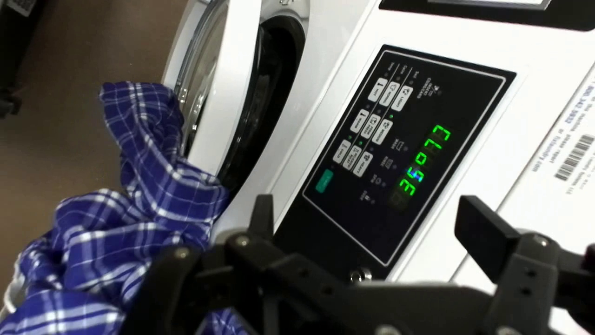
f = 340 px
How far away does the trousers at (139,218) sit from the point where this was shot? Answer in cm. Number only. 45.2
Which has the lower depth value, the spot at pixel (213,186) or the spot at pixel (540,13)? spot at pixel (540,13)
Say the depth of the spot at pixel (437,244). Answer in cm. Number only. 25.7
farther from camera: the spot at pixel (137,274) or the spot at pixel (552,29)? spot at pixel (137,274)
